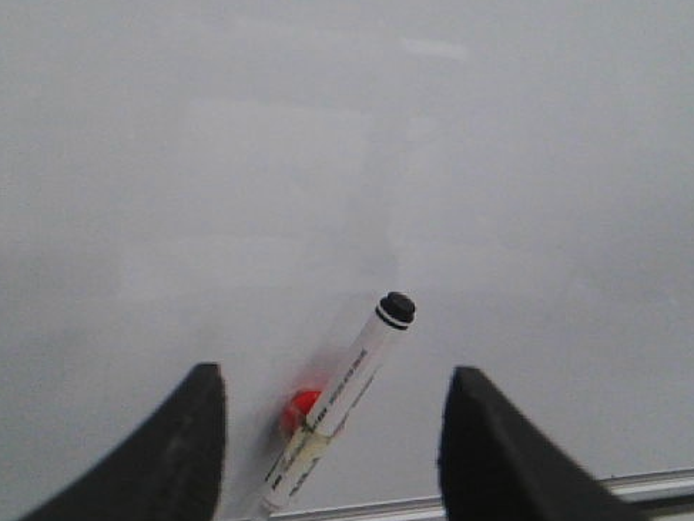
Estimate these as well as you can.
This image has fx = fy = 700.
> I'd like to know the distance between the point at (x=292, y=84) and the point at (x=485, y=467).
[A] 17.2 centimeters
[B] 2.2 centimeters
[C] 8.6 centimeters
[D] 4.3 centimeters
A
> Give me the depth of the point at (x=50, y=335).
[A] 13.0 centimeters
[B] 26.0 centimeters
[C] 6.5 centimeters
[D] 3.2 centimeters
B
> At what distance from the camera does the point at (x=485, y=467) appear?
[A] 15.5 centimeters
[B] 9.2 centimeters
B
> Which is further off, the point at (x=364, y=36) or the point at (x=118, y=422)?
[A] the point at (x=364, y=36)
[B] the point at (x=118, y=422)
B
> How far does the camera sit from the point at (x=292, y=84)?
[A] 74.6 centimeters
[B] 42.0 centimeters
[C] 23.6 centimeters
C
> Compute the depth of the point at (x=244, y=271) in camera coordinates.
[A] 16.7 centimeters
[B] 27.1 centimeters
[C] 10.3 centimeters
B
